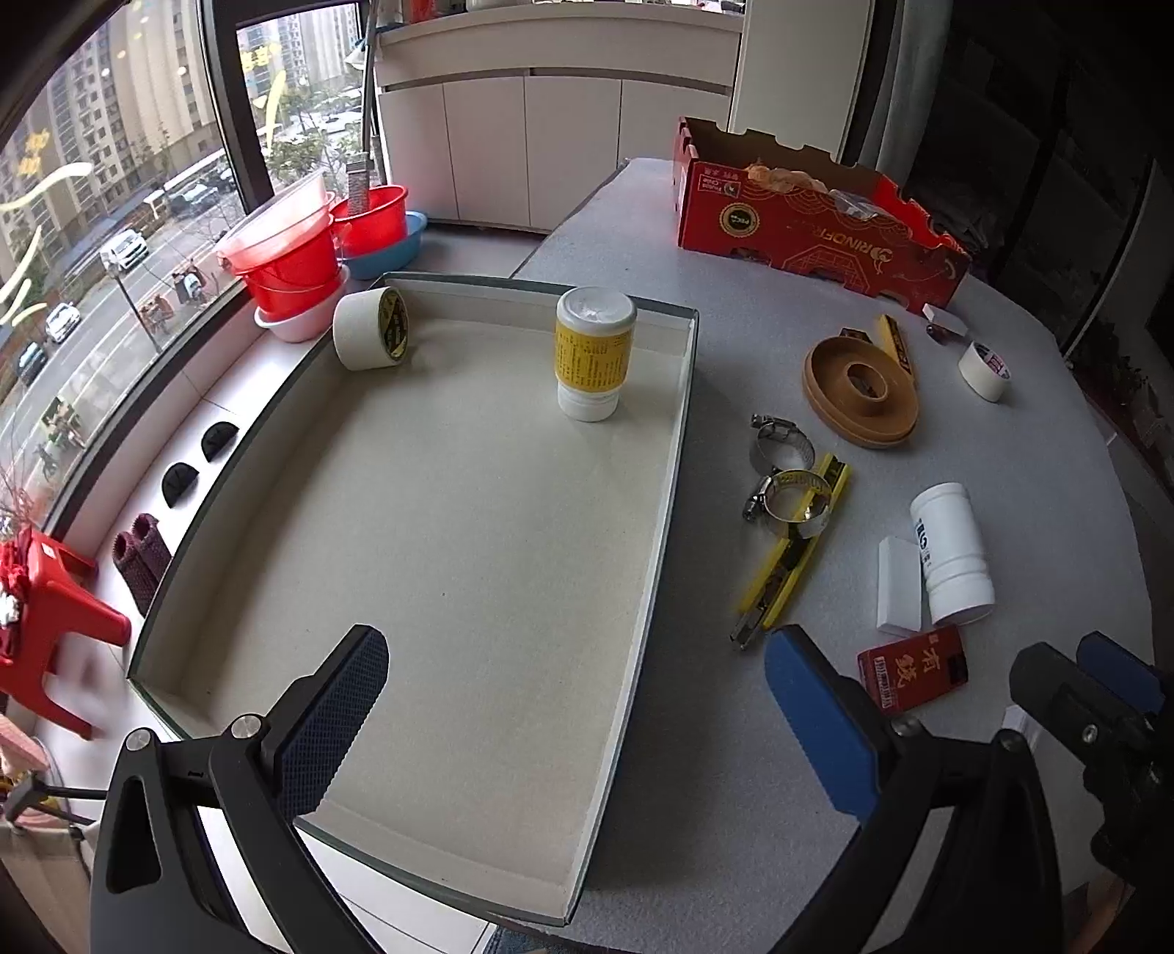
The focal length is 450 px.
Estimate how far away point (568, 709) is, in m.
0.157
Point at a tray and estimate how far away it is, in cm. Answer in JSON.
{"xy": [430, 501], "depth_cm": 20.2}
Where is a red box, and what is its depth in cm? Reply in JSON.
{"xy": [907, 263], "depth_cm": 28.8}
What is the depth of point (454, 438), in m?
0.221
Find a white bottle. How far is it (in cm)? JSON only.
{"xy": [593, 332], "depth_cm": 17.6}
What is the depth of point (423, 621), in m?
0.173
